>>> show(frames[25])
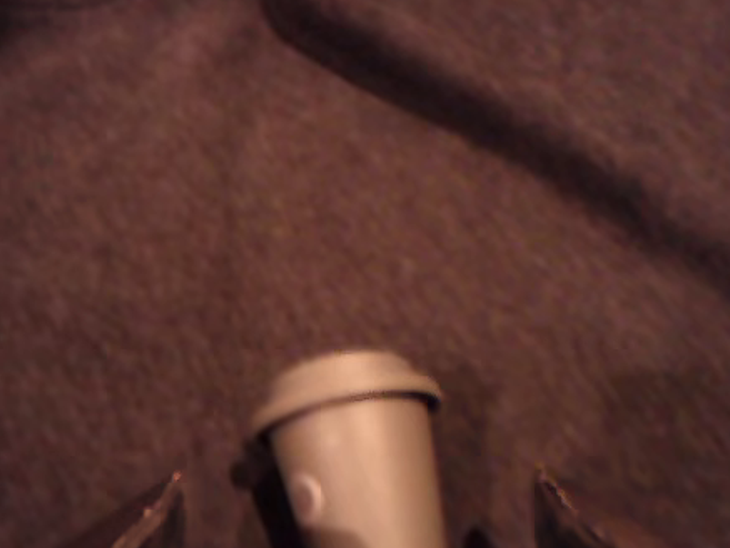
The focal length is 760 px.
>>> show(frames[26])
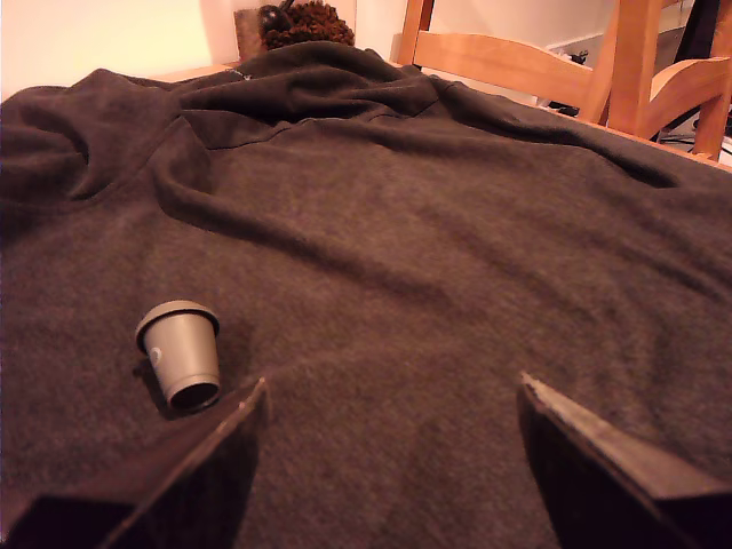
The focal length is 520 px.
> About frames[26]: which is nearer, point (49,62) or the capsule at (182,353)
capsule at (182,353)
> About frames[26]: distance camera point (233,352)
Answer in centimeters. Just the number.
25.5
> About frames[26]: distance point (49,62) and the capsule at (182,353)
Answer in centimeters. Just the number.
47.1
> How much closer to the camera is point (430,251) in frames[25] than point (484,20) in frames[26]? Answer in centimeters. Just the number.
91.8
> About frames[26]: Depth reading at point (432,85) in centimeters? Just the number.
52.2
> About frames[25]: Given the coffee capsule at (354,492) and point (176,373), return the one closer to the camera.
coffee capsule at (354,492)
